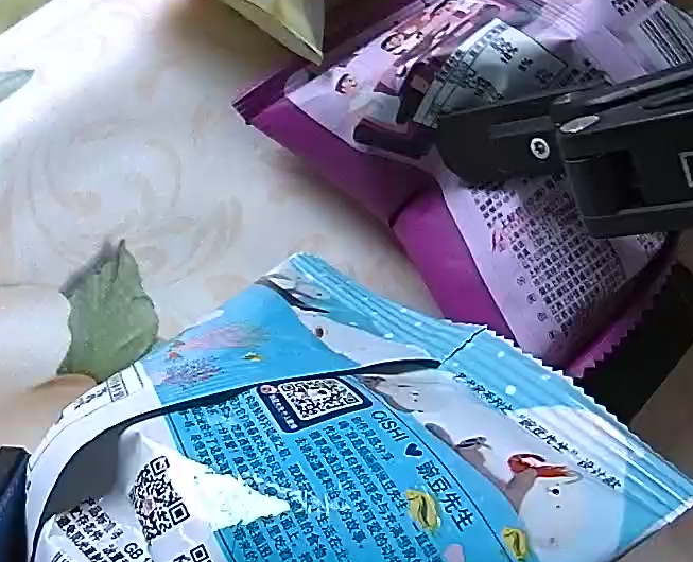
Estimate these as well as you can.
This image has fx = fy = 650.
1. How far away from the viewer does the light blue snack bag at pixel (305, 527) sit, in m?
Approx. 0.075 meters
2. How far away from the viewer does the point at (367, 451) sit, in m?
Approx. 0.082 meters
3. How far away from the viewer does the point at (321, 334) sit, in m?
Approx. 0.103 meters
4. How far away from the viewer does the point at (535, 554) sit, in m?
Approx. 0.073 meters
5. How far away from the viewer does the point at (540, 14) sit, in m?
Approx. 0.163 meters
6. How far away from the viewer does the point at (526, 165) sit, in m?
Approx. 0.156 meters
